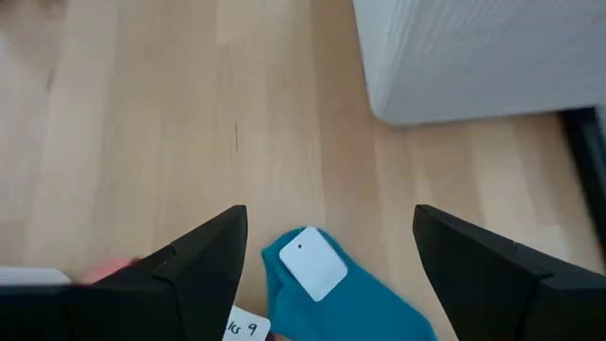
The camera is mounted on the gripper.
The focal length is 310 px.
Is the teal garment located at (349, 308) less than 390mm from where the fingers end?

yes

